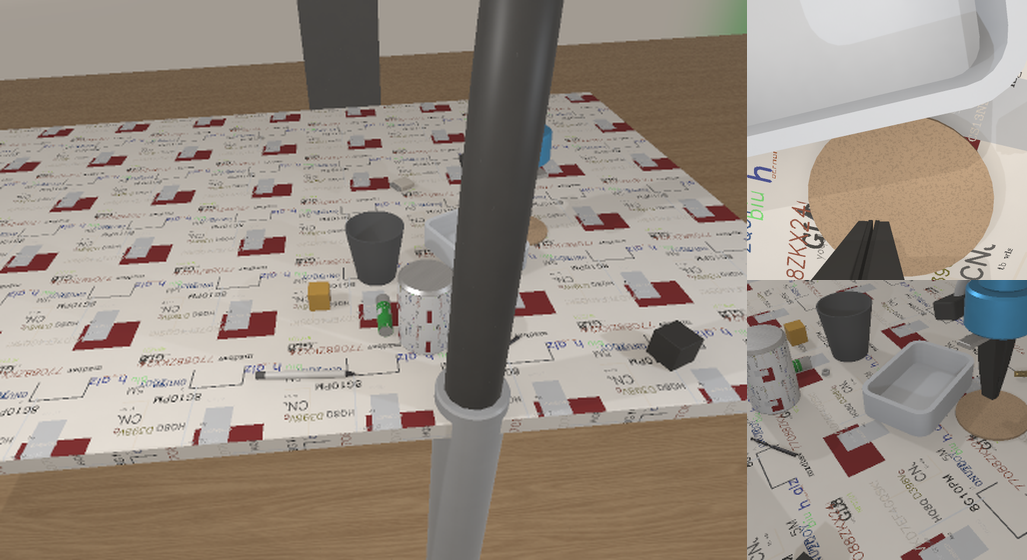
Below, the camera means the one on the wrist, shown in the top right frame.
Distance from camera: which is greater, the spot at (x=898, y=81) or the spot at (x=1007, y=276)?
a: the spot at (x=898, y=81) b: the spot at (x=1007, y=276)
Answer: b
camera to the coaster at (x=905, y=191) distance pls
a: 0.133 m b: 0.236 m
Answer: a
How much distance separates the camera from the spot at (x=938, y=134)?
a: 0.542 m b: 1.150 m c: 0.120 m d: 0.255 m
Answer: c
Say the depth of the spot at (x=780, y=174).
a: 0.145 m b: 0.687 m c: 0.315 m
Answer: a
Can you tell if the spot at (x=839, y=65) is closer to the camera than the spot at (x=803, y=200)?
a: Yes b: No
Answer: a
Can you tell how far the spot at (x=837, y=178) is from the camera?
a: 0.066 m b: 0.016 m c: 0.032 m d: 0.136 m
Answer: d
